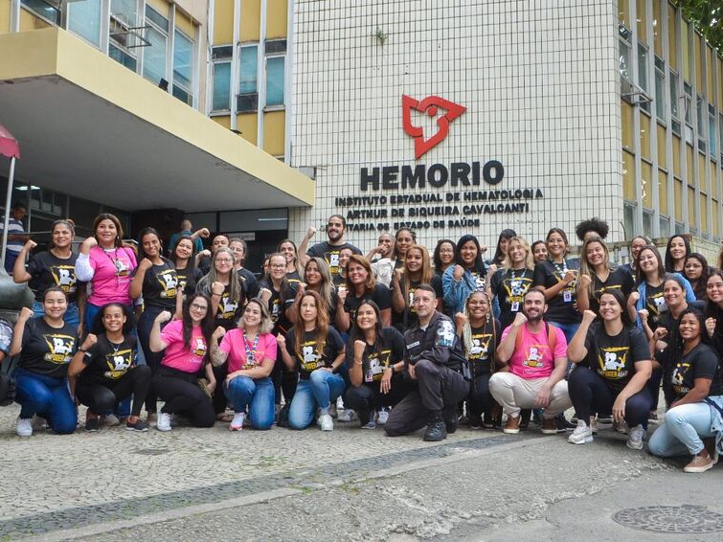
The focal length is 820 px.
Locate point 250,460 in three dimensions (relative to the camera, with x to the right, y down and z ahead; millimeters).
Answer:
(-781, 1334, 5857)

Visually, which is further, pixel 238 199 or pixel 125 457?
pixel 238 199

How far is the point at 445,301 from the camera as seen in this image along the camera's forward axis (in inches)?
324

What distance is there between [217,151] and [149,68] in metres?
4.21

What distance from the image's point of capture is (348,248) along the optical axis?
9010mm

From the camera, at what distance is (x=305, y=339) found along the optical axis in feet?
25.2

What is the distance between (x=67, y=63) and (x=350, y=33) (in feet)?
28.7

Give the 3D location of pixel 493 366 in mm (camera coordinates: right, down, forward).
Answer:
(1224, 882, 7582)

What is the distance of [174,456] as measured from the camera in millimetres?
5998

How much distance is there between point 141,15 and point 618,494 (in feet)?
44.3

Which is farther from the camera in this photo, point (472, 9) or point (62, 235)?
point (472, 9)

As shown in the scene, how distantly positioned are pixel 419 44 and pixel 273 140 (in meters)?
3.76

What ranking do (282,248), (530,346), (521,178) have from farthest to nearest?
(521,178) → (282,248) → (530,346)

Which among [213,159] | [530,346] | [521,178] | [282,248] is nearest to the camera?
[530,346]

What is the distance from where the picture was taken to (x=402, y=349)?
743 centimetres

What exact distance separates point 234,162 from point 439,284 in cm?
650

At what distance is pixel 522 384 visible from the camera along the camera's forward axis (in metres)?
7.20

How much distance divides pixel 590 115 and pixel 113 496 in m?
13.0

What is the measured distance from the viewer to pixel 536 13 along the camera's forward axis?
16.0m

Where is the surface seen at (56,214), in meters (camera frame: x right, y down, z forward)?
(-5.76, -1.08, 15.91)

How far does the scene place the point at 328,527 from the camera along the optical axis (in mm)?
4373

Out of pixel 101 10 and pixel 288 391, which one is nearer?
pixel 288 391

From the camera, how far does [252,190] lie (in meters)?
15.8
